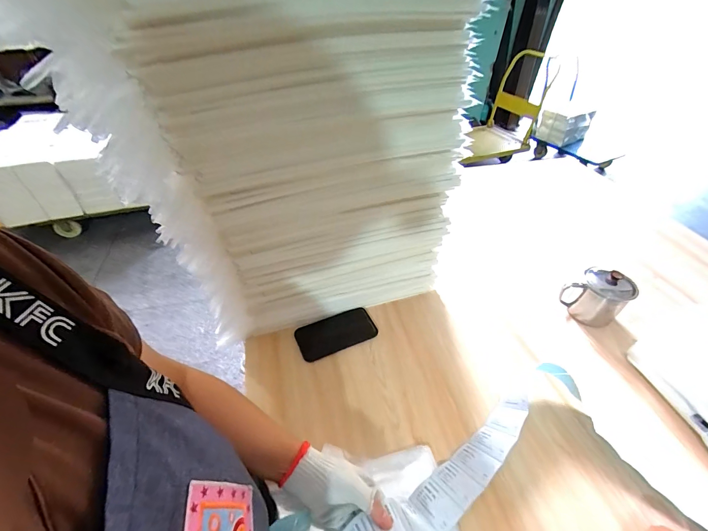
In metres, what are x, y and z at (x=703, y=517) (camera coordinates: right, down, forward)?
(0.453, 0.327, 0.420)

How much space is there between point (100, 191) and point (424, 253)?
198.5 centimetres

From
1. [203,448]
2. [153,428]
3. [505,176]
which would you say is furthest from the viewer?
[505,176]

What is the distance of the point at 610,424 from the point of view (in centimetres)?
51.4

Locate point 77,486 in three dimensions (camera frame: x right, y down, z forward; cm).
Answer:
(-14.5, 11.6, 17.0)

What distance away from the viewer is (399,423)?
0.520m

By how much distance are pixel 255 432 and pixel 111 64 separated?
0.414 m

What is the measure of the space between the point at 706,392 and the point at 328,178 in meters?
0.655

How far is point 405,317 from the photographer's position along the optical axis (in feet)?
2.270

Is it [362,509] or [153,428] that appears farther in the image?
[362,509]

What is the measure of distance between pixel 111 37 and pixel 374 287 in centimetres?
51.1

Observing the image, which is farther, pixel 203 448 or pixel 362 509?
pixel 362 509

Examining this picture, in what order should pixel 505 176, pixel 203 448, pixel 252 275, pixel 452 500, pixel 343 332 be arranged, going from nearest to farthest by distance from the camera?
1. pixel 203 448
2. pixel 452 500
3. pixel 252 275
4. pixel 343 332
5. pixel 505 176

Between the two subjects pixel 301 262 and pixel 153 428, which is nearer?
pixel 153 428

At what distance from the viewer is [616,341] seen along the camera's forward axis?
619 millimetres

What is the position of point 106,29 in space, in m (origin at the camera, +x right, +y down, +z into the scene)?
(-0.200, -0.191, 0.261)

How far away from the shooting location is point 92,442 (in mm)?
185

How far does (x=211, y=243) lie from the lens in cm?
45.0

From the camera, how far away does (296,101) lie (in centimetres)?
35.8

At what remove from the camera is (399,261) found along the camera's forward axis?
2.063 ft

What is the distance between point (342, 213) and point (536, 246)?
95.2 cm

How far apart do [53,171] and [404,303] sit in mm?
2061

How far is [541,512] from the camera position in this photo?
1.394 feet
